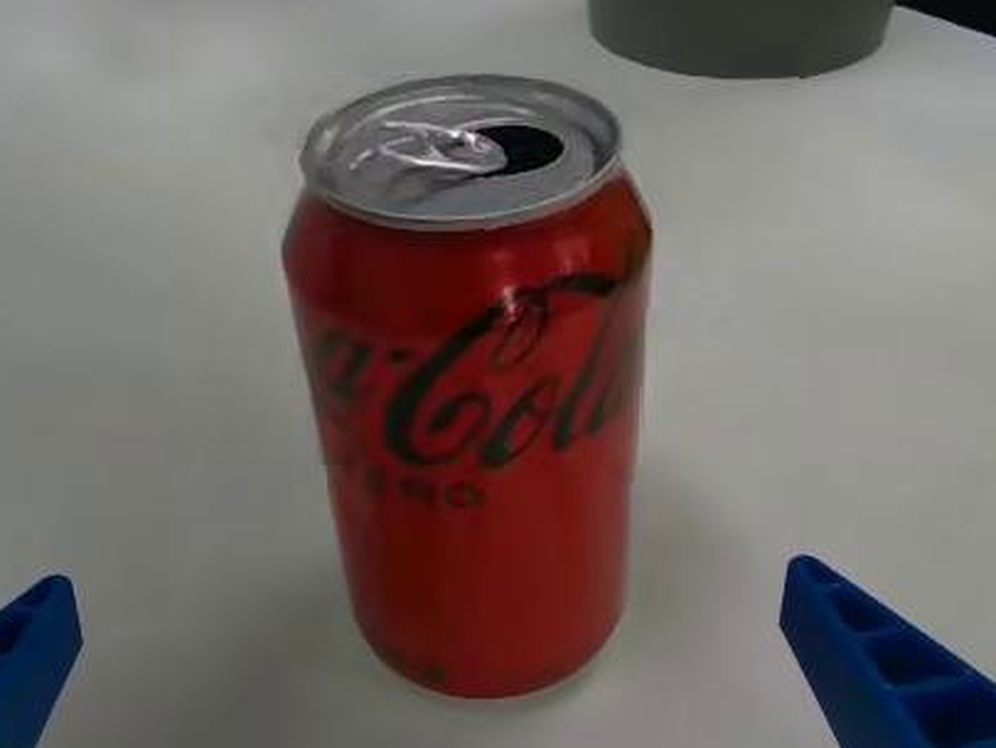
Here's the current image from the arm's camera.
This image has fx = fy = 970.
Query: The can — how long is it?
[A] 132 mm
[B] 511 mm
[C] 260 mm
[D] 67 mm
Result: [A] 132 mm
Query: Tell me how wide the can is.
[A] 29 mm
[B] 14 mm
[C] 61 mm
Result: [C] 61 mm
